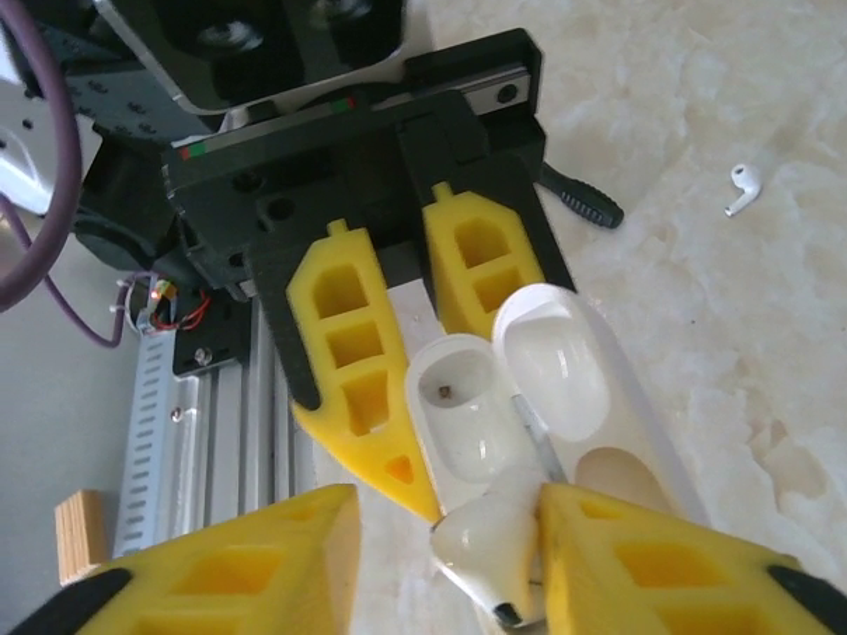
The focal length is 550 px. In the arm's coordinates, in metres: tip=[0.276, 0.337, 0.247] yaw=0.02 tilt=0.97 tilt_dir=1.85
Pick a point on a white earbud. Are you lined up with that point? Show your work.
White earbud: at (746, 178)
Where the gripper would land if lowered vertically: (452, 512)
Error right in the picture ≈ 0.111 m
Error up in the picture ≈ 0.205 m
Picture right, in the arm's axes = (cos(yaw), sin(yaw)) = (cos(0.02), sin(0.02)) = (1.000, 0.020)
Picture up, in the arm's axes = (-sin(yaw), cos(yaw)) = (-0.020, 1.000)
Move = error right × picture right + error up × picture up = 0.111 × (1.000, 0.020) + 0.205 × (-0.020, 1.000) = (0.107, 0.207) m
Target = tip + move = (0.276, 0.337) + (0.107, 0.207) = (0.383, 0.544) m
Length of the move = √(0.107² + 0.207²) = 0.233 m
Lined up (within 0.02 m)? 0.233 ≥ 0.02, so no
